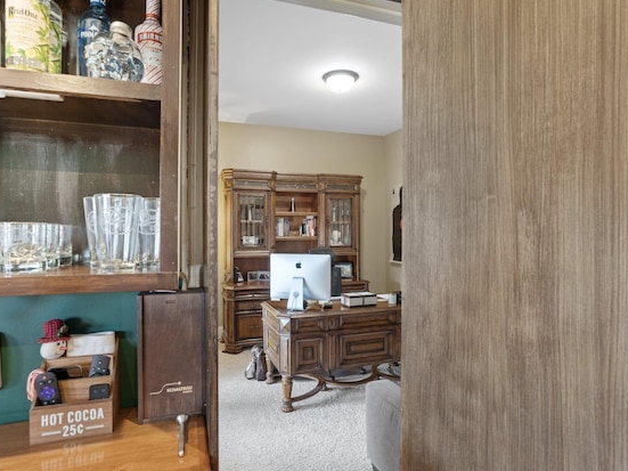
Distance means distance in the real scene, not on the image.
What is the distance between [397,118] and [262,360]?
3.22 metres

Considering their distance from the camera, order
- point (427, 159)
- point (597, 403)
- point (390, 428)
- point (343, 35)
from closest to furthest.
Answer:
1. point (597, 403)
2. point (427, 159)
3. point (390, 428)
4. point (343, 35)

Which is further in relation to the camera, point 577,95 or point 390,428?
point 390,428

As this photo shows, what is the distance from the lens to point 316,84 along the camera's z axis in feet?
11.8

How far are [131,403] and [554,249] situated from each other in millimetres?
1100

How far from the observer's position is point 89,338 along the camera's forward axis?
100 cm

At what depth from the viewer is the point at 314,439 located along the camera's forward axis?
2.56 meters

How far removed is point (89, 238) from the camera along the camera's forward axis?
2.91ft

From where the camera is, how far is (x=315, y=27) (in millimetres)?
2598

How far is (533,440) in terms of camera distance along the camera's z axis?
653mm

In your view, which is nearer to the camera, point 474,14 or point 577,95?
point 577,95

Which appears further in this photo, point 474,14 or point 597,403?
point 474,14

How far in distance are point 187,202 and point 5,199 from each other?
455mm

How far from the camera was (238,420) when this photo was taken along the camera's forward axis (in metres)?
2.81

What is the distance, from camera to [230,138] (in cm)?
479

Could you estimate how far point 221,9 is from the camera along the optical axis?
2.36 m

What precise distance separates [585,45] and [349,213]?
441 cm

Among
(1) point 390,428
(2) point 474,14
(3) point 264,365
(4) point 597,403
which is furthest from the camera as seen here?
(3) point 264,365

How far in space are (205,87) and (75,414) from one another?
0.90 meters

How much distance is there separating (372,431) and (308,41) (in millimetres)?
2636

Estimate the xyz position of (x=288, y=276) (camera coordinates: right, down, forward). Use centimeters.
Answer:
(-21, 35, 321)

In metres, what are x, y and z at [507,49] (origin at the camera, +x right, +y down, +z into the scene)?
(0.36, -0.34, 0.69)

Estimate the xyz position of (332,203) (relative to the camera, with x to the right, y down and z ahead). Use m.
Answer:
(0.24, -0.41, 4.87)
